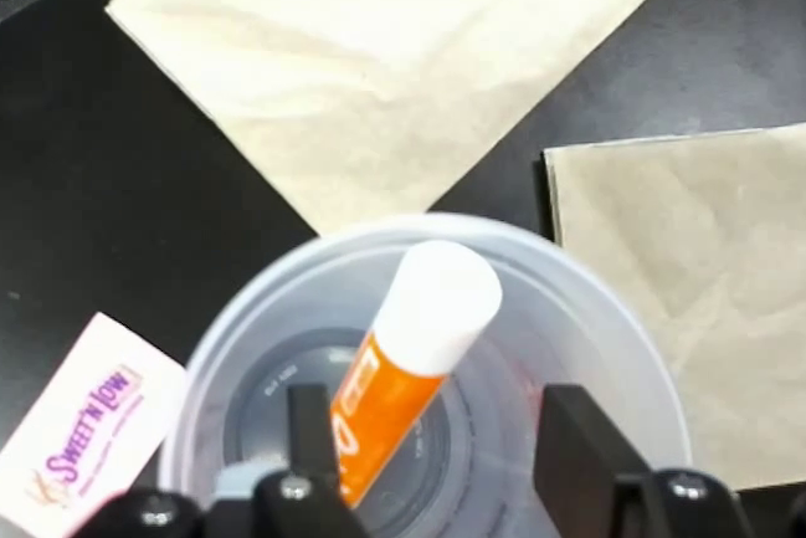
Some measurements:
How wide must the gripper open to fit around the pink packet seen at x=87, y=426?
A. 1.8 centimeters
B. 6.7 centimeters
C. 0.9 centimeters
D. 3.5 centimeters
D
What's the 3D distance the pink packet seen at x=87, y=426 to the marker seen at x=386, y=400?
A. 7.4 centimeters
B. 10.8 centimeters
B
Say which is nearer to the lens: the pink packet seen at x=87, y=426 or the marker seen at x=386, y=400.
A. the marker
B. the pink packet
A
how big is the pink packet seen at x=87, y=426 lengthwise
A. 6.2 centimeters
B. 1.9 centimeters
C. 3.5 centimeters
A
